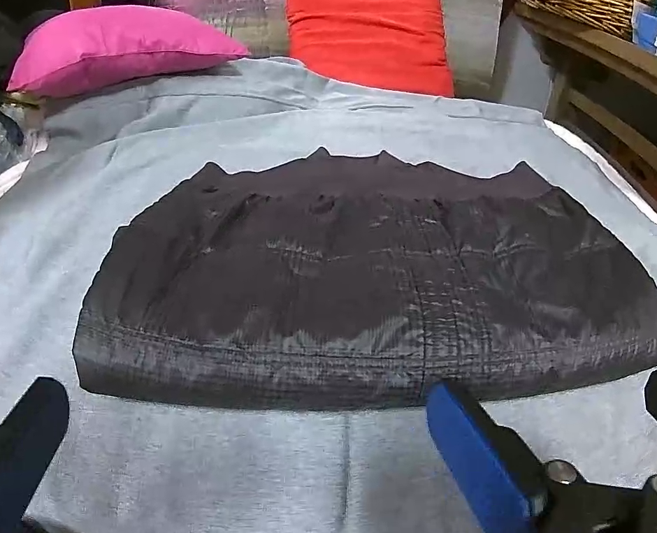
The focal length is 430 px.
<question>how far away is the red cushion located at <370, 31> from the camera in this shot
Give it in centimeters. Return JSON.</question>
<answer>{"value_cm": 80.1}</answer>
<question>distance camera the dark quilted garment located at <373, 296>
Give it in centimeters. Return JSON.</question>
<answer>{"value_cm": 28.5}</answer>
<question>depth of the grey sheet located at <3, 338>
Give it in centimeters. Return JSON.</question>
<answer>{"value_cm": 28.2}</answer>
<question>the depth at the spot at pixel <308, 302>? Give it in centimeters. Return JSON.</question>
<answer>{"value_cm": 27.9}</answer>
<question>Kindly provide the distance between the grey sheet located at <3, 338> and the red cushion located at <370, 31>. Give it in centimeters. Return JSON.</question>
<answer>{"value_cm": 84.3}</answer>
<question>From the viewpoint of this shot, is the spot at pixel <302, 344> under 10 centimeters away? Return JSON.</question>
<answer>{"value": false}</answer>
